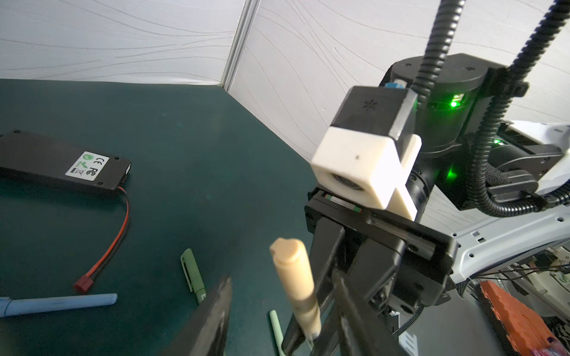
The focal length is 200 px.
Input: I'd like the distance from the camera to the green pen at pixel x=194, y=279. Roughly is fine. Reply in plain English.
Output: About 27 cm.
